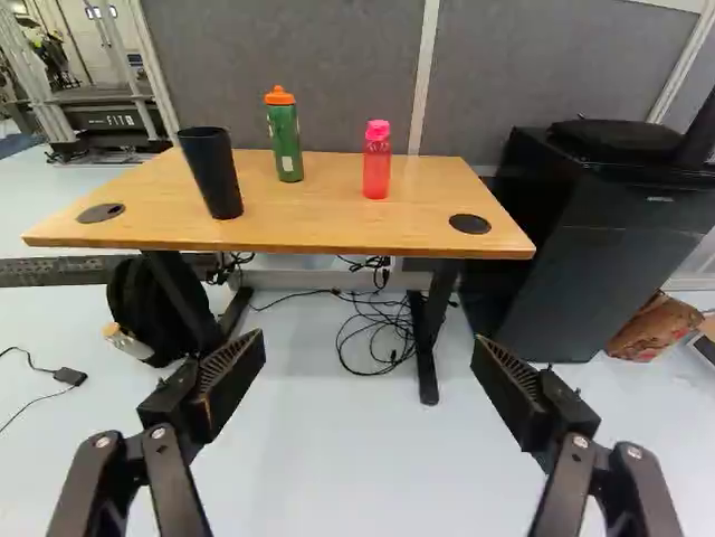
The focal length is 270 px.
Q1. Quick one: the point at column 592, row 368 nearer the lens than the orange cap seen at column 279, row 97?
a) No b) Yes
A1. a)

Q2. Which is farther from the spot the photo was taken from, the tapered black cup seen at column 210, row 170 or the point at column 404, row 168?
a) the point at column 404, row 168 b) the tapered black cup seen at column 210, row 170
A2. a)

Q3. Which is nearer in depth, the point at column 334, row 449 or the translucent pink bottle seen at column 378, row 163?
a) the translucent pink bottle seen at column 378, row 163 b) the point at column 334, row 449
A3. a)

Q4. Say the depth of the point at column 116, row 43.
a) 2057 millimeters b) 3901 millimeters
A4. a)

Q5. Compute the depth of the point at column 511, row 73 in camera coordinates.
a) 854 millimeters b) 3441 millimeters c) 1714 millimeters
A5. a)

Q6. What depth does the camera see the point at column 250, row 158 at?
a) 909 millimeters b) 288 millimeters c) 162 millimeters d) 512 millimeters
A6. a)

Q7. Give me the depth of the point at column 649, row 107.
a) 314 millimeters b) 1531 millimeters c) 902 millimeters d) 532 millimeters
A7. c)

